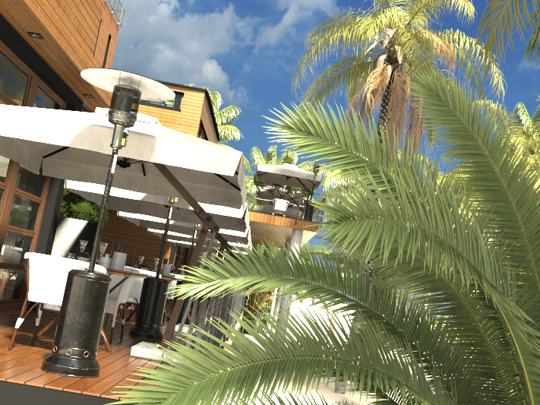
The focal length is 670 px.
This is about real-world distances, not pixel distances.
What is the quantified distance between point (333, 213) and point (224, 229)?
8864 mm

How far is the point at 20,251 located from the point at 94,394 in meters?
4.97

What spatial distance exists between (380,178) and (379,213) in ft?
4.28

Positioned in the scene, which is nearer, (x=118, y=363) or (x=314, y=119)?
(x=314, y=119)

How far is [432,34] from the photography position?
18699 mm

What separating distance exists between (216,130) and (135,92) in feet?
78.6

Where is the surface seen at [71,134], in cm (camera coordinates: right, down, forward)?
(-160, -54, 549)

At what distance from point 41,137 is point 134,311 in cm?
494

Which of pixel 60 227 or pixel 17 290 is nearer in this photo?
pixel 17 290

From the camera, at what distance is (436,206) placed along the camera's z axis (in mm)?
2869

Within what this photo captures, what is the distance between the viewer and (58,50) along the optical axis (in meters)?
7.49

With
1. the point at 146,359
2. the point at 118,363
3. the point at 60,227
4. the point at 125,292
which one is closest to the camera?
the point at 118,363

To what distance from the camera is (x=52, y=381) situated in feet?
14.4

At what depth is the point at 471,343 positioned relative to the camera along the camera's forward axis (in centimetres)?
445

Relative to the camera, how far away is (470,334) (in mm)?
4467

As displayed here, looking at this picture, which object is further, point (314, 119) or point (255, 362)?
point (314, 119)

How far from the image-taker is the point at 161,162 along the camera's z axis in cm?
548

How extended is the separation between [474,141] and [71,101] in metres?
6.19

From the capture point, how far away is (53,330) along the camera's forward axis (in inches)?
282

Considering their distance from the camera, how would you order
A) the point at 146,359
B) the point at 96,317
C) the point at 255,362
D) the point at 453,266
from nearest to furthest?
the point at 453,266, the point at 255,362, the point at 96,317, the point at 146,359

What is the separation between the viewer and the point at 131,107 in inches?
204

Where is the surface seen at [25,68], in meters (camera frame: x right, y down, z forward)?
(-2.76, -1.52, 7.76)

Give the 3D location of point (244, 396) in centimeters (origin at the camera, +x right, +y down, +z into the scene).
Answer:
(-11, 82, 283)
